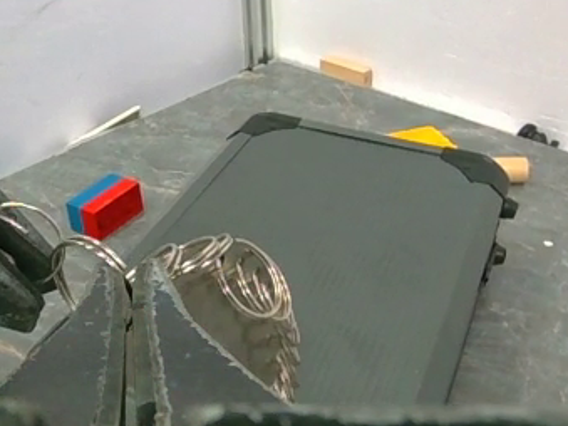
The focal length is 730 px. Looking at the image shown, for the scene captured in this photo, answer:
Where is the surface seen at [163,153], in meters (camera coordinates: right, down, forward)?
(-0.134, -0.066, 0.792)

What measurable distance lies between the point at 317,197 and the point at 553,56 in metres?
0.38

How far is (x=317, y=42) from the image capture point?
98.9 centimetres

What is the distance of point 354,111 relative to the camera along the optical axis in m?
0.87

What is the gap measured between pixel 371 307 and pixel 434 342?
0.04 m

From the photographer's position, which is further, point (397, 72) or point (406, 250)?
point (397, 72)

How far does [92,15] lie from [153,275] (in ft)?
2.62

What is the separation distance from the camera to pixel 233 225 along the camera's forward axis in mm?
485

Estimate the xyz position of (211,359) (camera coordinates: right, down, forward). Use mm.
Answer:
(-9, 19, 92)

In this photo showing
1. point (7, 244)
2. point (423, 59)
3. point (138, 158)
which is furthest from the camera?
point (423, 59)

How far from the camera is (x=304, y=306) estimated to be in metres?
0.42

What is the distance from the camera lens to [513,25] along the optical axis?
0.79 m

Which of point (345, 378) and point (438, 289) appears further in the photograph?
point (438, 289)

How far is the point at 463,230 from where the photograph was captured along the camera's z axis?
19.32 inches

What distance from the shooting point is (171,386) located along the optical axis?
83mm

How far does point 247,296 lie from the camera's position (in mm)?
196

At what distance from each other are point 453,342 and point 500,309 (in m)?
0.17

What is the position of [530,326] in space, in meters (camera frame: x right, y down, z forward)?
(0.171, 0.080, 0.562)

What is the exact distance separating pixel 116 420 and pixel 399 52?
2.853ft

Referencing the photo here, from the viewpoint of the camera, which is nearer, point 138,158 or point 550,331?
point 550,331

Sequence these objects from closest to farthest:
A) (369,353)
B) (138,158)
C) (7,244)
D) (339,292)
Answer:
(7,244), (369,353), (339,292), (138,158)

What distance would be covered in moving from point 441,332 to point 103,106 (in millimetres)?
628

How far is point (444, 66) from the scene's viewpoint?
86.6 centimetres
